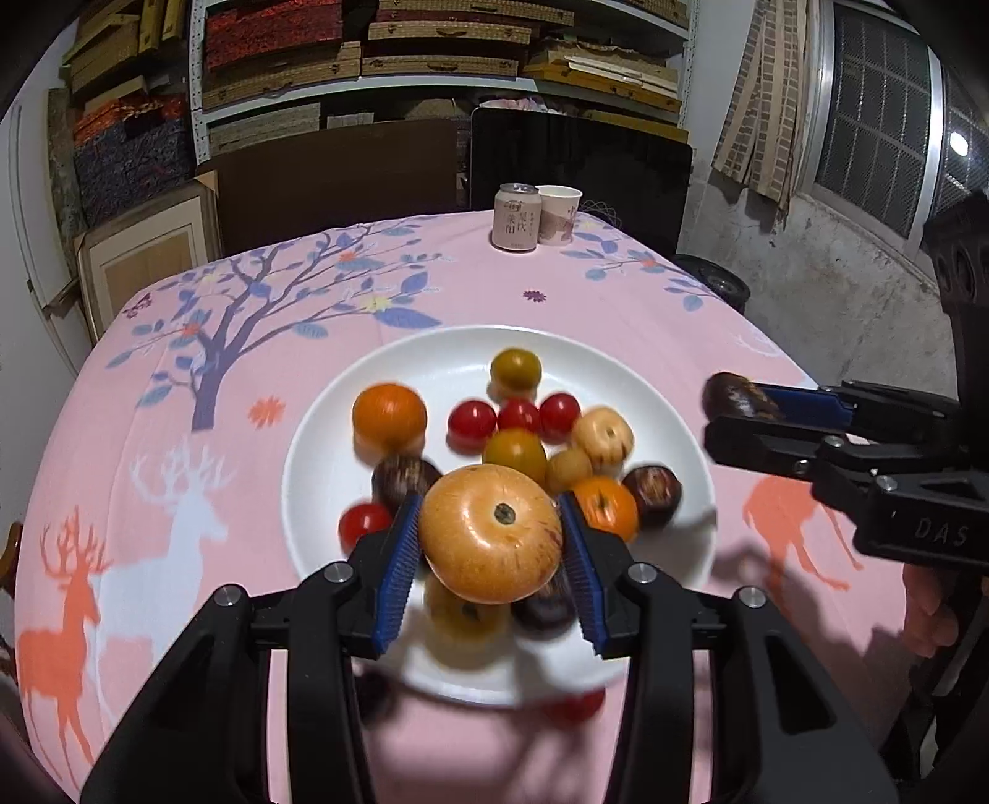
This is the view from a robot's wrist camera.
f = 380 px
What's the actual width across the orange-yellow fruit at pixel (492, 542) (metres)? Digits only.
0.041
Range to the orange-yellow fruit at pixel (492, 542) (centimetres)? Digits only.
9.6
